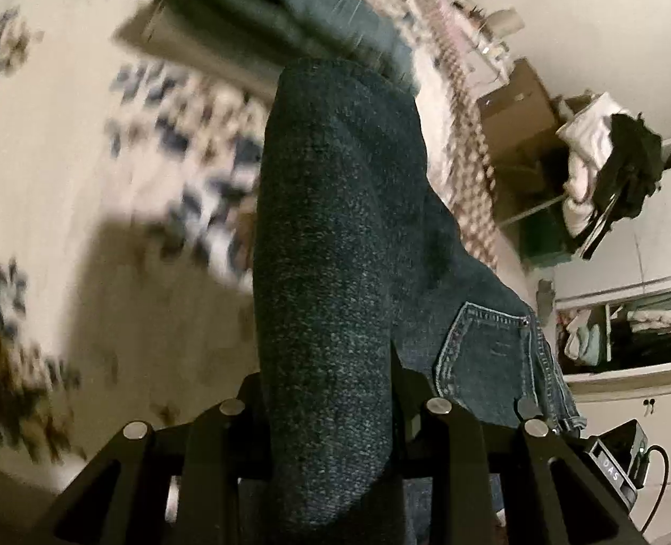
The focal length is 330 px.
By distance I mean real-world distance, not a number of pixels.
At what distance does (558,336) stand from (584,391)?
69.0 cm

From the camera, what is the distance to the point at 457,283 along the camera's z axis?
0.197 meters

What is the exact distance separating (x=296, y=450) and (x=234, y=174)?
29.4 centimetres

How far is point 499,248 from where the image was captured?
5.729 feet

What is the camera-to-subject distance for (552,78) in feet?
4.744

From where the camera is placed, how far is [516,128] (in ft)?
4.970

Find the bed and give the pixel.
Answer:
(38, 137)

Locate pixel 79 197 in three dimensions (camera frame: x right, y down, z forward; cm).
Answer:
(-22.7, -6.3, 21.6)

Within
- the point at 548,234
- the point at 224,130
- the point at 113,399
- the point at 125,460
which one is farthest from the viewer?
the point at 548,234

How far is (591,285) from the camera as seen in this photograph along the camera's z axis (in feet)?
6.158

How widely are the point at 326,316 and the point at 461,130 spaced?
67.6cm

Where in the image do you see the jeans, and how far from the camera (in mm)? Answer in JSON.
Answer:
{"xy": [334, 227], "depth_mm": 88}

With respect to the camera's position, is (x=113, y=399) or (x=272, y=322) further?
(x=113, y=399)

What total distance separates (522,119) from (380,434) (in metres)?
1.933

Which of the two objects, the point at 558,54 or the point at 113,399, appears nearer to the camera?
the point at 113,399

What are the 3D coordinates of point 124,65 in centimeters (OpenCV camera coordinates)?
(-22.5, -21.8, 23.9)

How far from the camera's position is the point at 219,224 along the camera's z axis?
0.294m

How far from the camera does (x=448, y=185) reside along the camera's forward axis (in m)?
0.524

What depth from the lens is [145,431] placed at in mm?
68
